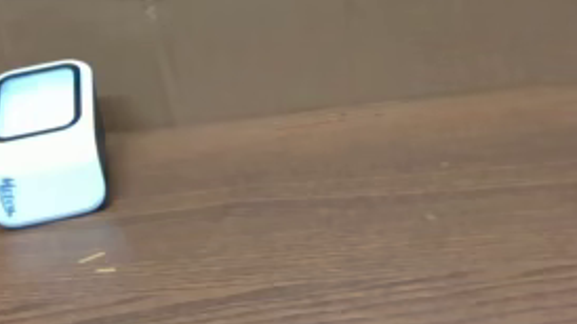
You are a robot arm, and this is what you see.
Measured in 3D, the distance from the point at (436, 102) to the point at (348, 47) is 9.4 centimeters.
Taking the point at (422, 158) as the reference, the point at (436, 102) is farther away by 9.1 centimeters.
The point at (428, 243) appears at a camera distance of 43.3 centimeters.
